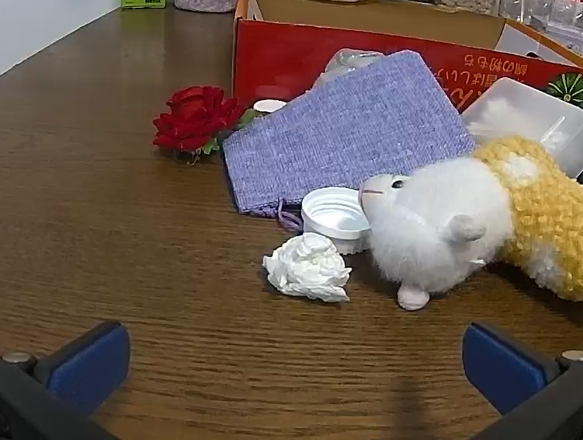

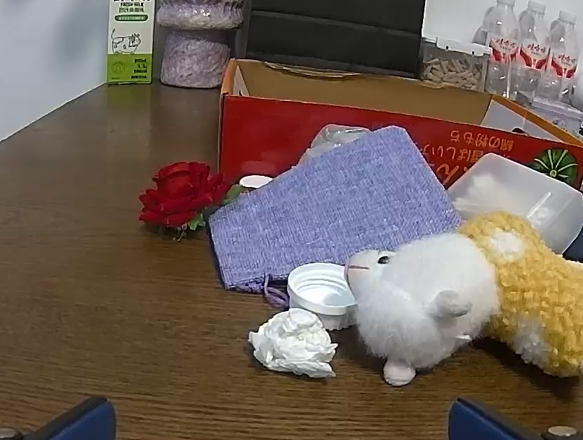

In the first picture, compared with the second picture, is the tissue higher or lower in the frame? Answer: higher
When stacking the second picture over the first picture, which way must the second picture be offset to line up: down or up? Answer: up
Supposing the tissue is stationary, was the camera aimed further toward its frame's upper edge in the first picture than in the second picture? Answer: no
